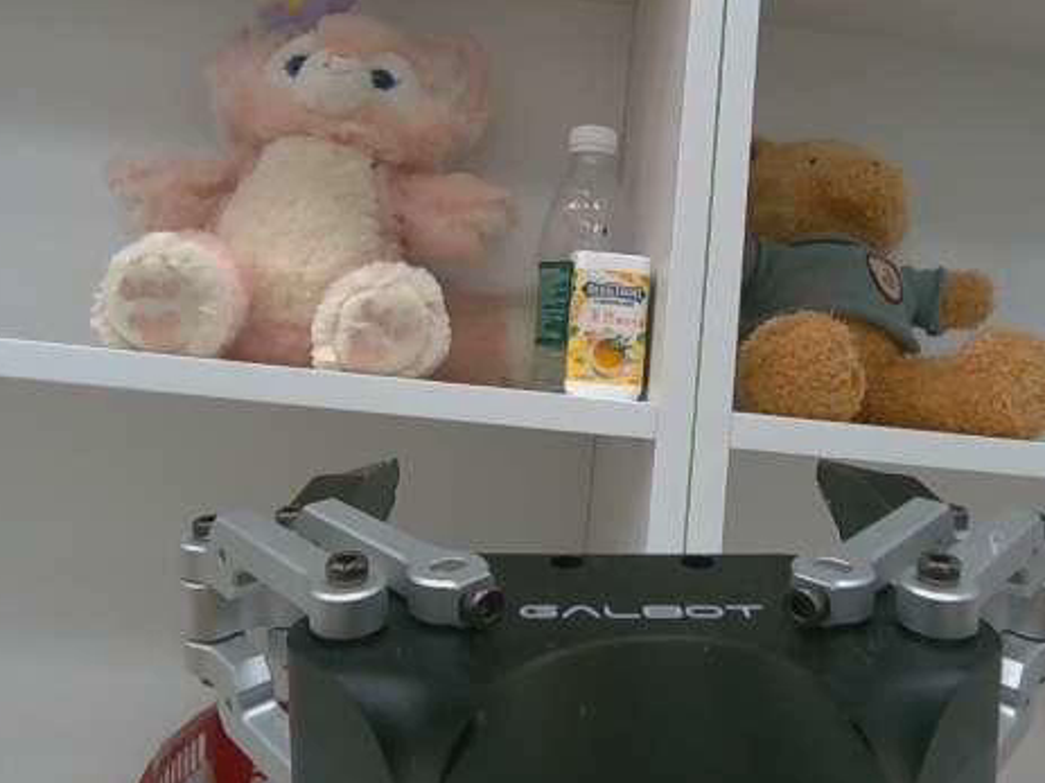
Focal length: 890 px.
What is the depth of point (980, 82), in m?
0.747
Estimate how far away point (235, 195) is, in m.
0.552
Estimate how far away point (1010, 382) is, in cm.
50.2
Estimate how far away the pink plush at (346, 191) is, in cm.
55.1
